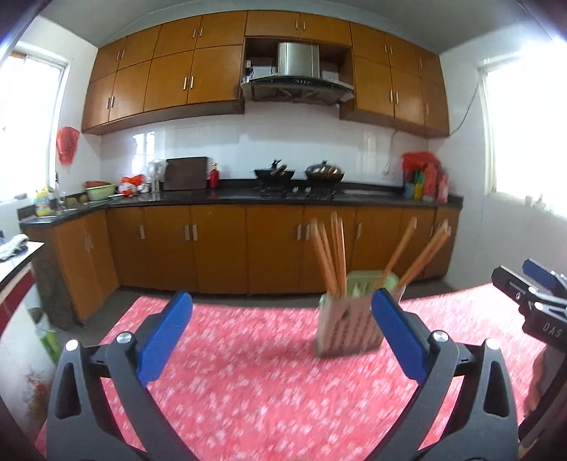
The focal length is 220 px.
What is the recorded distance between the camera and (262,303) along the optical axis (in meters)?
1.548

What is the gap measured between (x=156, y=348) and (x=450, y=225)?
7.274ft

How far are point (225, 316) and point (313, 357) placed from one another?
0.698ft

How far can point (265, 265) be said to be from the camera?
1523mm

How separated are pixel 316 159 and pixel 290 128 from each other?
1.231ft

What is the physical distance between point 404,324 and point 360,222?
59.64 inches

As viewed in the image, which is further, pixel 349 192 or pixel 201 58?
pixel 349 192

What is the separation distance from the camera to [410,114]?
150.3 cm

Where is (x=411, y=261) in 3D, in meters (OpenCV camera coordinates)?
(1.107, 0.257, 1.636)

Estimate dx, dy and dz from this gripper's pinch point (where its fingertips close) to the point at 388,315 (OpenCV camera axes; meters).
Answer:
(0.051, 0.005, -0.041)

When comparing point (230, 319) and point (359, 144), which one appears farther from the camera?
point (359, 144)

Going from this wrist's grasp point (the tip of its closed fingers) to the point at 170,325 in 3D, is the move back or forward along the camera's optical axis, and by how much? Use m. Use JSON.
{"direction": "back", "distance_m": 0.048}

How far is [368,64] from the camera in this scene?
1358 mm

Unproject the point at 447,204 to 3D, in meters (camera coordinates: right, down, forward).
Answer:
(1.481, -0.248, 1.541)

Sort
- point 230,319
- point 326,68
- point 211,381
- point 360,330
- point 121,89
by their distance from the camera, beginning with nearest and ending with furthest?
point 211,381 < point 360,330 < point 230,319 < point 121,89 < point 326,68

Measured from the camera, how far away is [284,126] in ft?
5.929

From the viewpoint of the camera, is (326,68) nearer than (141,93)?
No

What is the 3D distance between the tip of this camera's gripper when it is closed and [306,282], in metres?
1.513

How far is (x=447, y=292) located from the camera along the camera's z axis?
1.552 m

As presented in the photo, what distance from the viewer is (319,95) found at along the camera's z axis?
60.61 inches

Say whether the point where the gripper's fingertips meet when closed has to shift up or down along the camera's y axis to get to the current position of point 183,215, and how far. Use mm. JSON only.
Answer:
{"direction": "up", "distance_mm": 147}

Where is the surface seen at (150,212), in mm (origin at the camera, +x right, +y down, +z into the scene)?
(-938, -137, 1334)

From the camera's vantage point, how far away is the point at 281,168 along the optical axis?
144.5cm

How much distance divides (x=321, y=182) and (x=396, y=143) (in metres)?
1.092

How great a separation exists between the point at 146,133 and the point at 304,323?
2201 millimetres

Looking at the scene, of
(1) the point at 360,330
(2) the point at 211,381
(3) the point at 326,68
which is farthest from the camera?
(3) the point at 326,68

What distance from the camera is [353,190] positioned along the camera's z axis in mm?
2001
